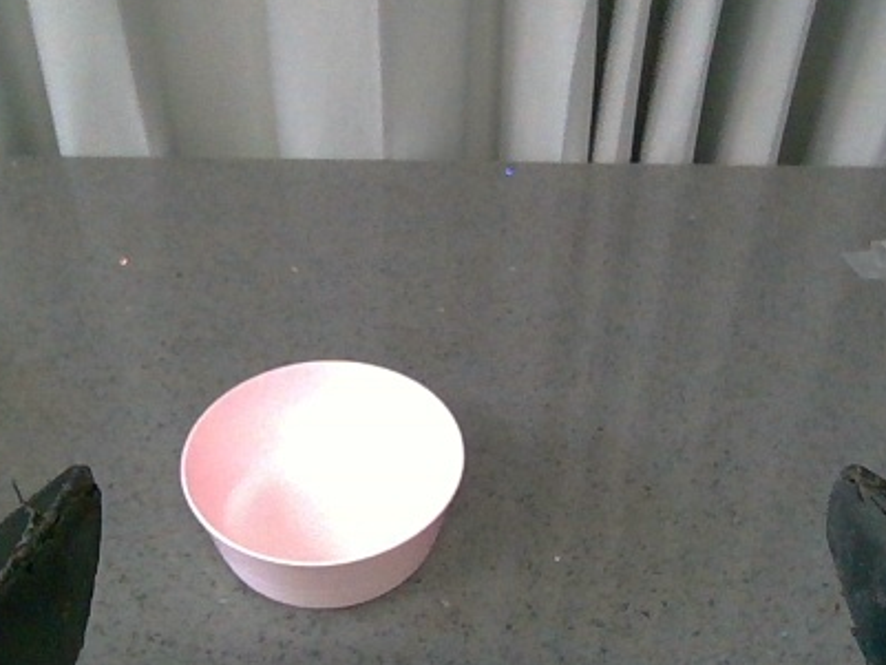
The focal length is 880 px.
the bowl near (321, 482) camera range: 0.42 m
lateral correction for the bowl: Left: 0.04 m
